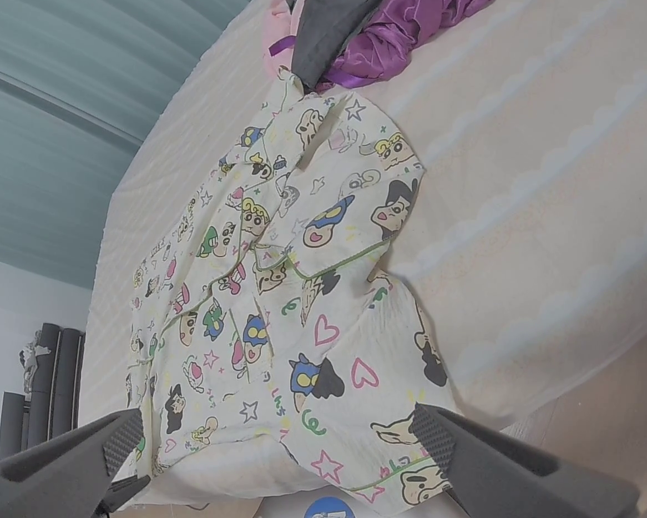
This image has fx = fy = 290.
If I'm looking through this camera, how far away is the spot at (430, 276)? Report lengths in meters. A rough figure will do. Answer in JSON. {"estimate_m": 0.20}
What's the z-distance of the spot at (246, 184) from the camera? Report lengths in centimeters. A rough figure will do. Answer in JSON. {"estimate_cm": 38}
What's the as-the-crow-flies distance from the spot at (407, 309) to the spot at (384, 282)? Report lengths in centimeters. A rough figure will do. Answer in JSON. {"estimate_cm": 2}
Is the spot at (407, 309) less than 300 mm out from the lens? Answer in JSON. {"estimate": true}
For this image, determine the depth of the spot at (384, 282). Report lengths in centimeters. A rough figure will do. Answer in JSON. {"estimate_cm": 20}
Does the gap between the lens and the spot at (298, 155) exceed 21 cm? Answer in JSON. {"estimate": true}
